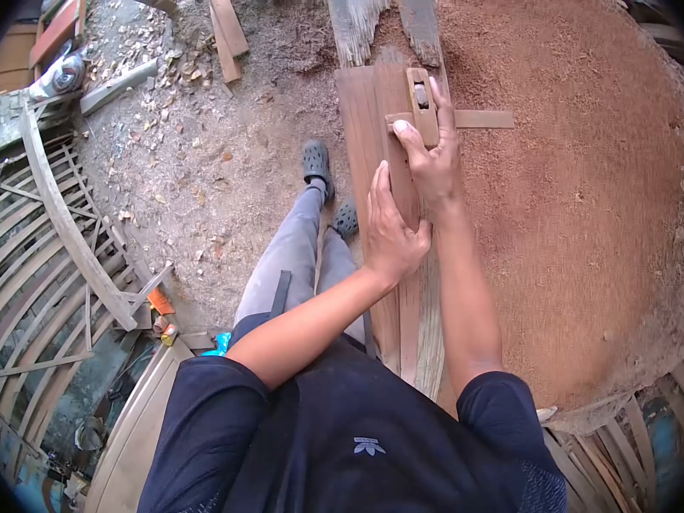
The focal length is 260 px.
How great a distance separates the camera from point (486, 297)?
31.2cm

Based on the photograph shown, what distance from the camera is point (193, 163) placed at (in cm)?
117.0

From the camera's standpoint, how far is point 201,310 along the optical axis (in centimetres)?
168.9

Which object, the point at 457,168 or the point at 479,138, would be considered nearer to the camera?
the point at 457,168

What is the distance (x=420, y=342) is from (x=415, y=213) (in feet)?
1.31

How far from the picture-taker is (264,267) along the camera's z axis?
0.62 meters

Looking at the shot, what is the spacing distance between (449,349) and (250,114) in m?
1.19

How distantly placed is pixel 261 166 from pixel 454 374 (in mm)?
1172

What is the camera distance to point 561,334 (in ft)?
1.77

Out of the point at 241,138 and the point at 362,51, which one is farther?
the point at 241,138

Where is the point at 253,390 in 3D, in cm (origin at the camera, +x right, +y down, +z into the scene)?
(-9.5, 14.4, 24.6)

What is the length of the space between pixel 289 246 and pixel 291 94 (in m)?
0.71

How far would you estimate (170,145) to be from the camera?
1129 mm

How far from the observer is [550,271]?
500 millimetres

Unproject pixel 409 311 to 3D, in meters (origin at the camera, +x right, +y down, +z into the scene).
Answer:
(0.117, 0.095, 0.441)

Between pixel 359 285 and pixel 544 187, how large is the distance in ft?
1.50

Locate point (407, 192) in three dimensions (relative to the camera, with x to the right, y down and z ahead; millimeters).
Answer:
(90, -88, 346)

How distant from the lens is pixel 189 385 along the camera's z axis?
0.21 metres

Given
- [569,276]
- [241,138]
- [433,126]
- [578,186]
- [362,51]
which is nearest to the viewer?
[433,126]

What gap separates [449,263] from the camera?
317 mm

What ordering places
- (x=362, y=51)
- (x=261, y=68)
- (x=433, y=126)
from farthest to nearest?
(x=261, y=68)
(x=362, y=51)
(x=433, y=126)

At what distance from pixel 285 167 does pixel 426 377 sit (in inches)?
41.12

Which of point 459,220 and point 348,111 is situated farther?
point 348,111
